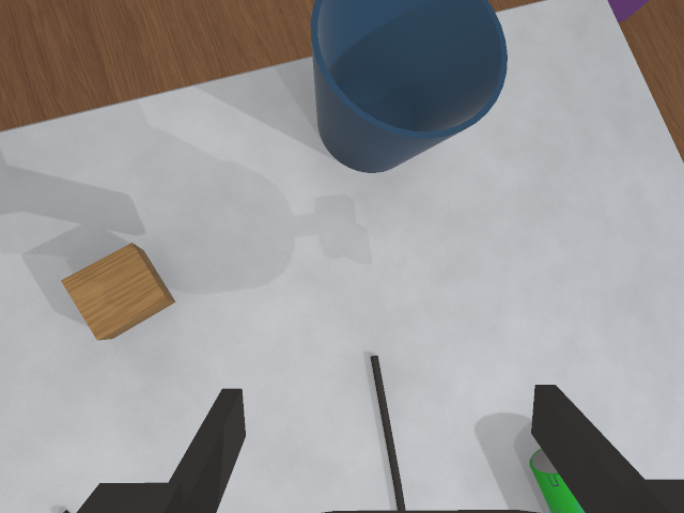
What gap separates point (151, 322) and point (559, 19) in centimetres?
33.9

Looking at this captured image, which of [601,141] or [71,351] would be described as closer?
[71,351]

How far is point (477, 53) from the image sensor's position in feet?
0.675

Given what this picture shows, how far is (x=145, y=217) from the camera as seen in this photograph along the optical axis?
0.741ft

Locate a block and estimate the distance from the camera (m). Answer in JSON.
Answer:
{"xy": [118, 292], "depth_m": 0.197}

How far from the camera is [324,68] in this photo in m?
0.173

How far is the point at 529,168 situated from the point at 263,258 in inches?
7.24

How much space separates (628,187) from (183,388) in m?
0.314

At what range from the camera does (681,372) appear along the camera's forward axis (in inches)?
10.85

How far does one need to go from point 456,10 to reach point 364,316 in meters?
0.165

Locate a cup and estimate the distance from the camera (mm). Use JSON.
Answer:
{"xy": [402, 75], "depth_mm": 252}

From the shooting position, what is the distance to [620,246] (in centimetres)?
28.2

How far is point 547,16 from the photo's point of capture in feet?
0.987

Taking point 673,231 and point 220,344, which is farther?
point 673,231

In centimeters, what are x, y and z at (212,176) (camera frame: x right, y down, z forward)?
(-7.3, -4.5, 23.6)

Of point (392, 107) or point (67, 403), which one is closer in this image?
point (67, 403)

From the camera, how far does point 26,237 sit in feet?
0.699

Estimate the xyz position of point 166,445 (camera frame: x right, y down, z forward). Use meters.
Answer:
(-0.088, 0.095, 0.211)

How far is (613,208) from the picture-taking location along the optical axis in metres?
0.286
